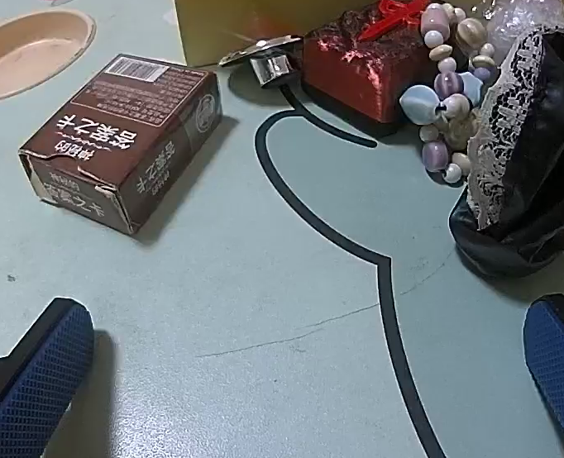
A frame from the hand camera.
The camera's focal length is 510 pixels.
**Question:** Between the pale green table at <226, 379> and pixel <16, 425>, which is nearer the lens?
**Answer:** That would be pixel <16, 425>.

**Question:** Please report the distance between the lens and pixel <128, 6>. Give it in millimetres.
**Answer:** Approximately 228 mm.

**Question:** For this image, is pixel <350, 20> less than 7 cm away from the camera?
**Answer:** no

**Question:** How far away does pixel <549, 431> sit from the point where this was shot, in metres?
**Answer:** Looks like 0.098 m.

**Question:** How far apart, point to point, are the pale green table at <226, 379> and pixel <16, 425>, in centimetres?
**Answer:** Just about 4.9 cm.

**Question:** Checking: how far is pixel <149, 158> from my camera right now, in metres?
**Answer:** I'd say 0.133 m.

